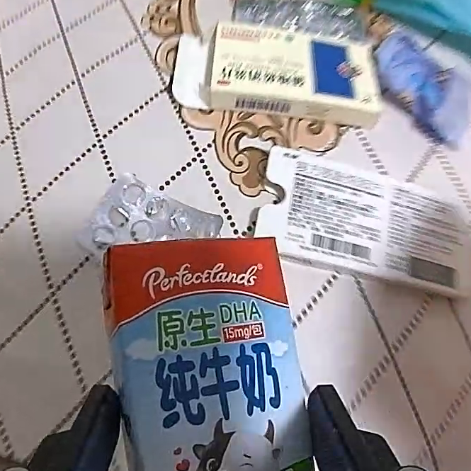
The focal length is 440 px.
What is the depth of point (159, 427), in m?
0.10
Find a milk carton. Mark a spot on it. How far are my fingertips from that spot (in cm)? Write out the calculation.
Where the fingertips would meet: pixel (211, 394), depth ≈ 13.1 cm
Milk carton: pixel (198, 314), depth ≈ 11.3 cm
Ahead = object depth − fingertip depth = 11.3 − 13.1 = -1.8 cm
Right of the fingertips ≈ -0.3 cm
Down from the fingertips ≈ -2.6 cm
Straight-line distance = √(ahead² + right² + down²) = √((-1.8)² + (-0.3)² + (-2.6)²) = 3.2 cm
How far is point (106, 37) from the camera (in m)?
0.36
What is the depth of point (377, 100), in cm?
32.2
